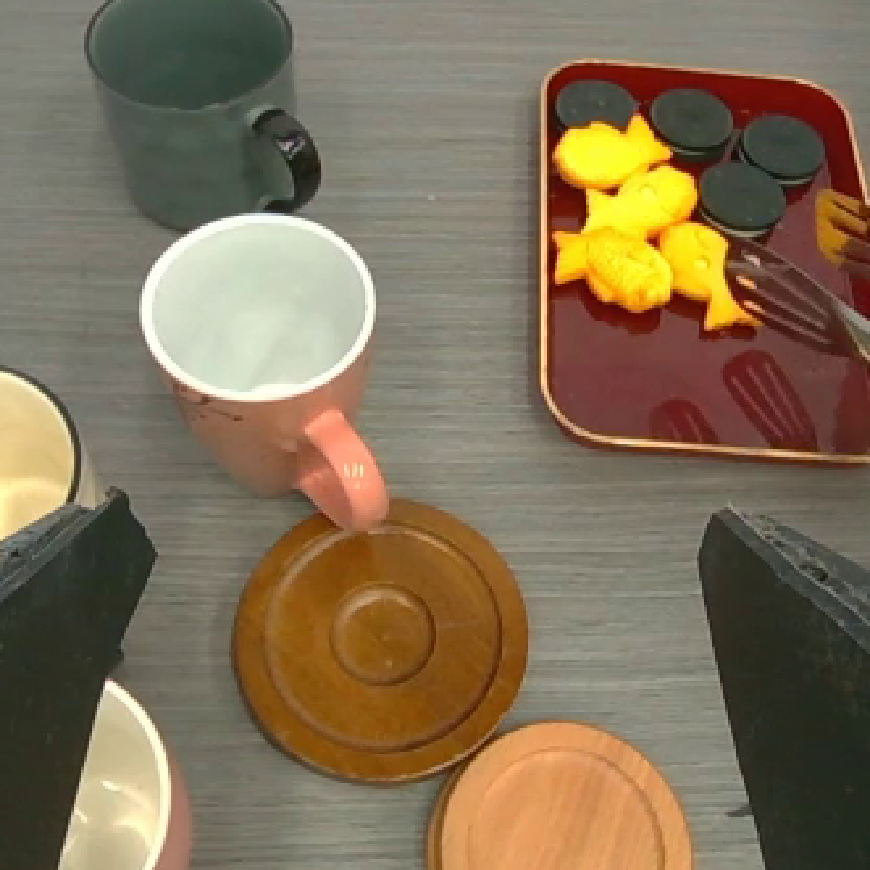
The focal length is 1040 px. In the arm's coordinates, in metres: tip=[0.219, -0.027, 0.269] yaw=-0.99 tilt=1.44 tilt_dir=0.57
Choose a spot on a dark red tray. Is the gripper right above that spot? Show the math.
Dark red tray: pixel (634, 379)
Going straight down, the gripper lands at: (384, 847)
Error right in the picture ≈ 0.110 m
Error up in the picture ≈ 0.200 m
Picture right, in the arm's axes = (cos(yaw), sin(yaw)) = (cos(-0.99), sin(-0.99)) = (0.549, -0.836)
Picture up, in the arm's axes = (-sin(yaw), cos(yaw)) = (0.836, 0.549)
Move = error right × picture right + error up × picture up = 0.110 × (0.549, -0.836) + 0.200 × (0.836, 0.549) = (0.228, 0.018) m
Goal = tip + move = (0.219, -0.027) + (0.228, 0.018) = (0.447, -0.009) m
Length of the move = √(0.228² + 0.018²) = 0.229 m
Lined up (within 0.02 m)? 0.229 ≥ 0.02, so no
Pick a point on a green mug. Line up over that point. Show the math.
Green mug: pixel (190, 51)
Going straight down, the gripper lands at: (384, 847)
Error right in the picture ≈ -0.101 m
Error up in the picture ≈ 0.345 m
Picture right, in the arm's axes = (cos(yaw), sin(yaw)) = (cos(-0.99), sin(-0.99)) = (0.549, -0.836)
Picture up, in the arm's axes = (-sin(yaw), cos(yaw)) = (0.836, 0.549)
Move = error right × picture right + error up × picture up = -0.101 × (0.549, -0.836) + 0.345 × (0.836, 0.549) = (0.233, 0.274) m
Goal = tip + move = (0.219, -0.027) + (0.233, 0.274) = (0.452, 0.247) m
Length of the move = √(0.233² + 0.274²) = 0.360 m
Lined up already (within 0.02 m)? 0.360 ≥ 0.02, so no
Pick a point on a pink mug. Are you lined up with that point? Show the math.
Pink mug: pixel (261, 298)
Going straight down, the gripper lands at: (384, 847)
Error right in the picture ≈ -0.053 m
Error up in the picture ≈ 0.190 m
Picture right, in the arm's axes = (cos(yaw), sin(yaw)) = (cos(-0.99), sin(-0.99)) = (0.549, -0.836)
Picture up, in the arm's axes = (-sin(yaw), cos(yaw)) = (0.836, 0.549)
Move = error right × picture right + error up × picture up = -0.053 × (0.549, -0.836) + 0.190 × (0.836, 0.549) = (0.130, 0.149) m
Goal = tip + move = (0.219, -0.027) + (0.130, 0.149) = (0.349, 0.122) m
Length of the move = √(0.130² + 0.149²) = 0.198 m
Lined up (within 0.02 m)? 0.198 ≥ 0.02, so no
